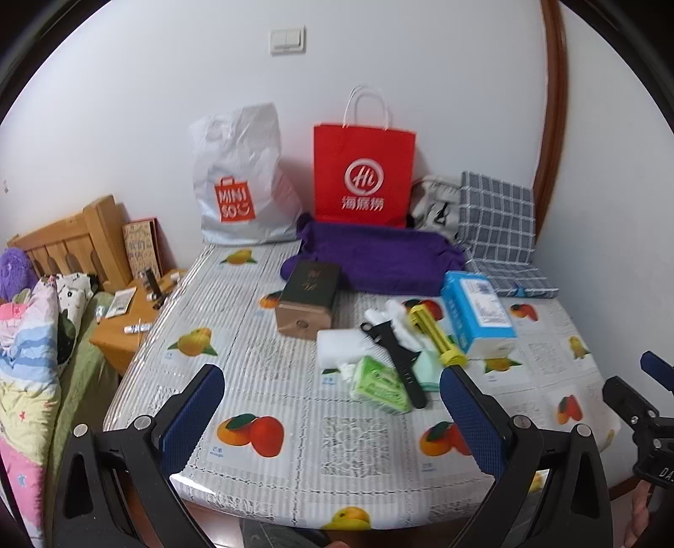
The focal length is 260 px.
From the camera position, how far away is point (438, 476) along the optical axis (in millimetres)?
227

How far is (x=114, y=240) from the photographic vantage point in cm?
66.4

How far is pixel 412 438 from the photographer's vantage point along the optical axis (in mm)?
270

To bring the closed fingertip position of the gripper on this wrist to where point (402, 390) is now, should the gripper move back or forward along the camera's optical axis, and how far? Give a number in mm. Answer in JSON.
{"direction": "forward", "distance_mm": 164}

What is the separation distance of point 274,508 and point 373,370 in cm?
20.4

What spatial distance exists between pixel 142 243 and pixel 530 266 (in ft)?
4.029

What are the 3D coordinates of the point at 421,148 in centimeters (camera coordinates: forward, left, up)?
(59.9, -24.1, 39.6)

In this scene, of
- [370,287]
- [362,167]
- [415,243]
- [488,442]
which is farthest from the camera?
[415,243]

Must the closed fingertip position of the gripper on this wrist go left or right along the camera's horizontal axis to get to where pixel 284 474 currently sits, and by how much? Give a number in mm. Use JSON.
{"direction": "left", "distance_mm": 53}

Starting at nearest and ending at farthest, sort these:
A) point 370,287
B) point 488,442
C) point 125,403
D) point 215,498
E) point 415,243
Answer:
1. point 488,442
2. point 215,498
3. point 125,403
4. point 370,287
5. point 415,243

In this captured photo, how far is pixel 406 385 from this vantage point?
0.967ft

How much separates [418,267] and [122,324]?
84.0cm

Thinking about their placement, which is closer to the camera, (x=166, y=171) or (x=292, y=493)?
(x=292, y=493)

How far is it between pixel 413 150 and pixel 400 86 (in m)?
0.212

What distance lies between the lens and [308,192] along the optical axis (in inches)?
27.10

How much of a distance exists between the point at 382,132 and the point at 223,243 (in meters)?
0.452

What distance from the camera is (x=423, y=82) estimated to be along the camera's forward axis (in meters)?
0.478

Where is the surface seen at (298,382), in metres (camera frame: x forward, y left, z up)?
(0.329, 0.046, -0.119)

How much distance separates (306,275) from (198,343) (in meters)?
0.207

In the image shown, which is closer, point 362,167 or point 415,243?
point 362,167

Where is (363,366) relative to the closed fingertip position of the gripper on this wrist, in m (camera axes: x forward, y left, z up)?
(0.172, -0.037, -0.054)

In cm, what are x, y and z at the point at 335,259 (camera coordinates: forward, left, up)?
(55.1, -0.6, 7.2)

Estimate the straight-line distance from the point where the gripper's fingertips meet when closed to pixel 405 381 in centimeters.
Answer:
20.4

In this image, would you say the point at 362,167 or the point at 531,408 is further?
the point at 362,167

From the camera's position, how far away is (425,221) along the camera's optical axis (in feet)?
2.038

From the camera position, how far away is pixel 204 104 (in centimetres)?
50.6

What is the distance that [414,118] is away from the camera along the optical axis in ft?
1.800
